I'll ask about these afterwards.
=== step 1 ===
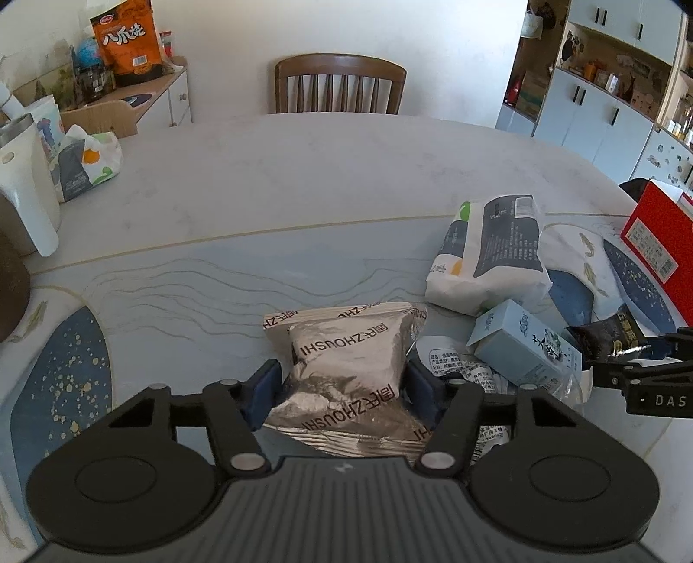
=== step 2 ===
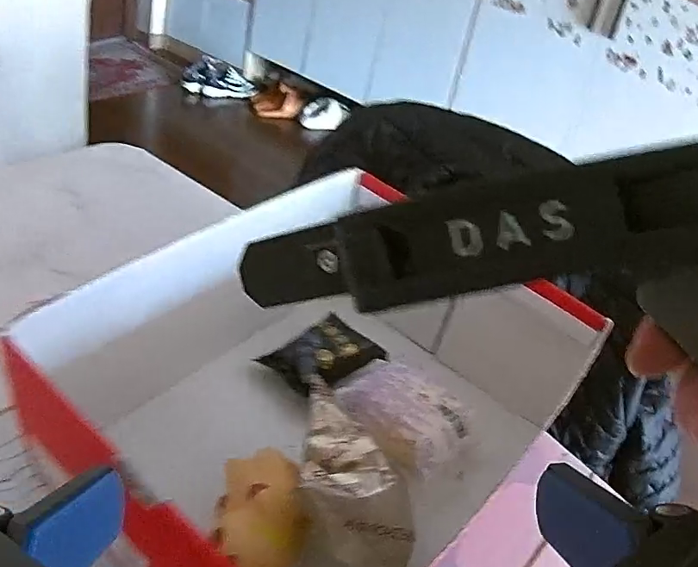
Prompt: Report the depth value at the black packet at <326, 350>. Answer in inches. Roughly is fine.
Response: Approx. 17 inches

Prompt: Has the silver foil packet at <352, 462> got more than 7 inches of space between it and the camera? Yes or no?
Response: Yes

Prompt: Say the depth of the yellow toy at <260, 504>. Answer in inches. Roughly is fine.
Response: Approx. 12 inches

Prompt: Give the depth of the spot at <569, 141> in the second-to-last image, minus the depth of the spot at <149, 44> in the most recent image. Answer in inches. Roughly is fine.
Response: -44 inches

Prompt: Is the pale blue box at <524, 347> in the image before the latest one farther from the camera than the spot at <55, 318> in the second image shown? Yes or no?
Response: No

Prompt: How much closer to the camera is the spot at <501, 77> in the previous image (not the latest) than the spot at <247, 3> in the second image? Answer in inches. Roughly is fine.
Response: 58 inches

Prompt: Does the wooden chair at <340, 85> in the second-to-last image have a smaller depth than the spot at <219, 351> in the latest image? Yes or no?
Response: No

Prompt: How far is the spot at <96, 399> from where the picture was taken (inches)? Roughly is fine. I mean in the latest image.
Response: Approx. 14 inches

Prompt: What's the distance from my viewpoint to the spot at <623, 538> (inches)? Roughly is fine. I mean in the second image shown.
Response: Approx. 4 inches

